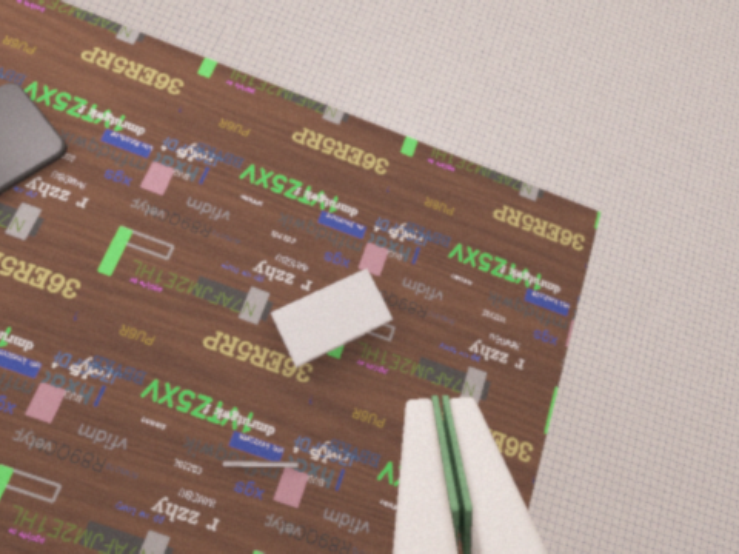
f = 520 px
camera-to-box @ [331, 317] distance (centimeters) = 38.5
the surface at [139, 470] z distance from camera (centimeters) = 36.6
depth margin the surface at [414, 59] over the surface at [544, 408] (centimeters) = 102.2
viewer distance to the surface at [638, 379] (centimeters) = 131.7
the surface at [139, 470] to the box @ [331, 317] dist (centimeters) = 17.2
distance camera to the surface at [188, 503] (centimeters) = 36.5
the surface at [676, 451] depth (centimeters) = 128.8
